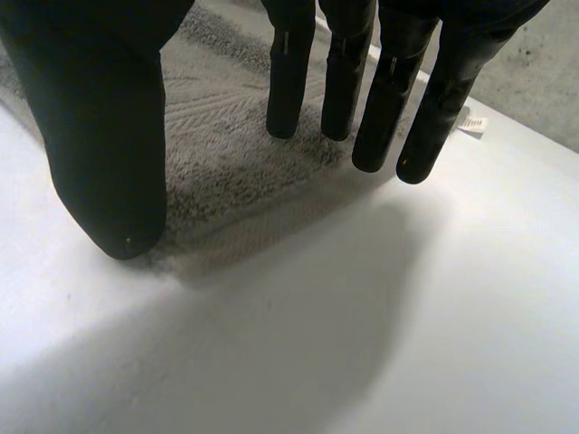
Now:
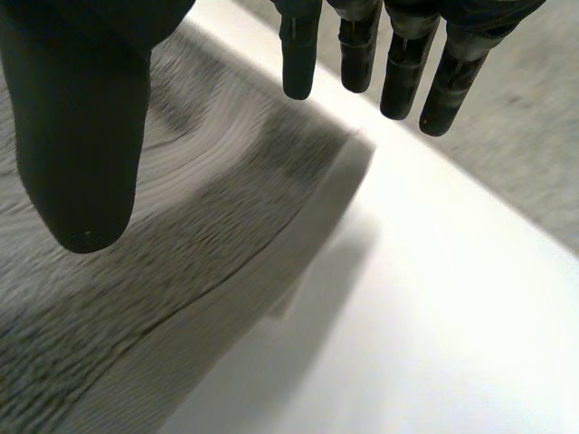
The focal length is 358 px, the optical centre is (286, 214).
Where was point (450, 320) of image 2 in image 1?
out of view
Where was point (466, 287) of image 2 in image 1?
out of view
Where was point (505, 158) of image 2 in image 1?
out of view
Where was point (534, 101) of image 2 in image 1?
out of view
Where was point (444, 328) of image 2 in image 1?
out of view
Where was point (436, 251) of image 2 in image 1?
out of view
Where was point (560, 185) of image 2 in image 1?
out of view
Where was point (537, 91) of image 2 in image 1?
out of view
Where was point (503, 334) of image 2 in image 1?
out of view
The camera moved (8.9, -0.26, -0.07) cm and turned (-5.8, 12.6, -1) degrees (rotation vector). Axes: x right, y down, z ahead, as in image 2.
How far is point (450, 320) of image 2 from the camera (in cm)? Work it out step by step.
Match in image 1: out of view, so can't triangulate
Estimated depth: about 36.1 cm
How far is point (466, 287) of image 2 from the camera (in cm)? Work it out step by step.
Match in image 1: out of view, so can't triangulate
Estimated depth: about 38.6 cm
